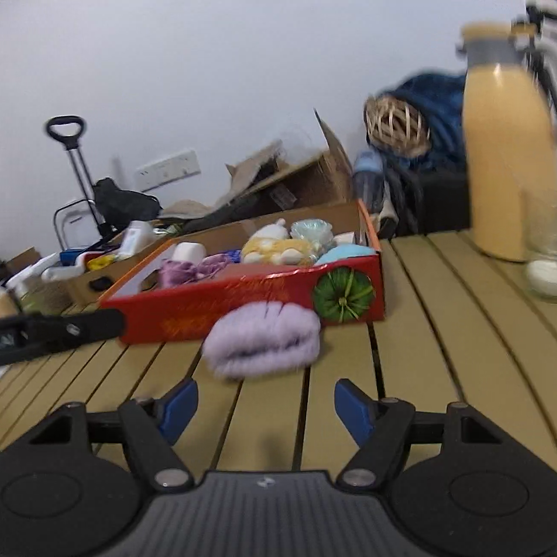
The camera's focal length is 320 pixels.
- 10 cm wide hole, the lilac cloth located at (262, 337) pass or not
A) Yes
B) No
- A
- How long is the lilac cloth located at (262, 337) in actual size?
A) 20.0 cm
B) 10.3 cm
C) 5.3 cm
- B
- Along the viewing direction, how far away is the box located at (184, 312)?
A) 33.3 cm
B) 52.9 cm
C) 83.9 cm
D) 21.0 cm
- A
